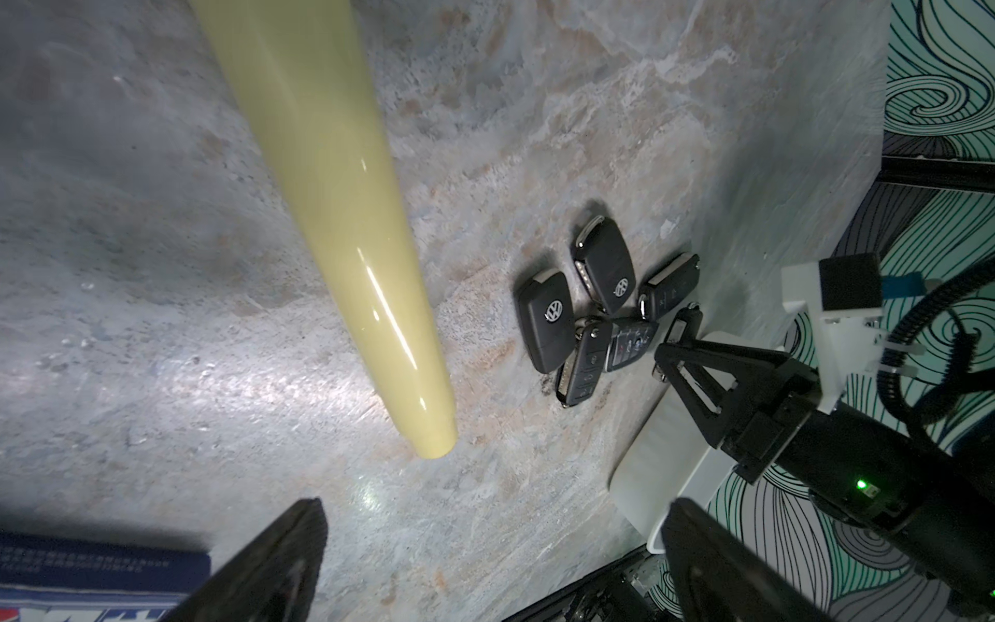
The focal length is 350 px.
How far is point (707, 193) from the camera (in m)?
0.283
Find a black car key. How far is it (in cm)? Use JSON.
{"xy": [602, 260], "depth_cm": 21.1}
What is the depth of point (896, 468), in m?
0.204
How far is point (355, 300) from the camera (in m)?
0.118
